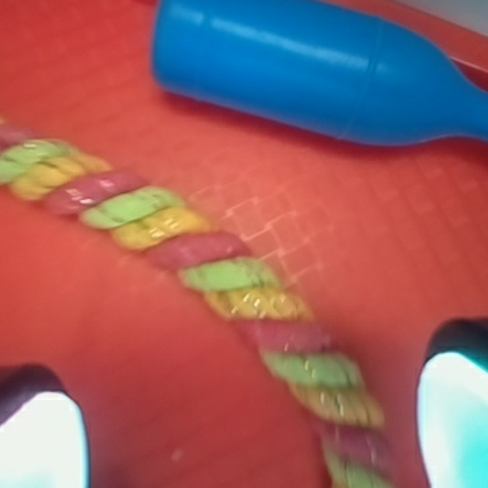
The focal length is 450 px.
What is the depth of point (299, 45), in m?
0.11
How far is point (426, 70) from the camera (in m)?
0.11
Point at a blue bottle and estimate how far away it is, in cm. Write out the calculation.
Pixel: (245, 46)
Edges: (340, 138), (373, 18)
Size in pixels = sqrt((373 - 340)**2 + (138 - 18)**2) = 124 px
Real size ~ 3.1 cm
Distance = focal length * real size / size in pixels = 450 * 3.1 / 124 = 11.2 cm
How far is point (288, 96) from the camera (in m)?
0.11
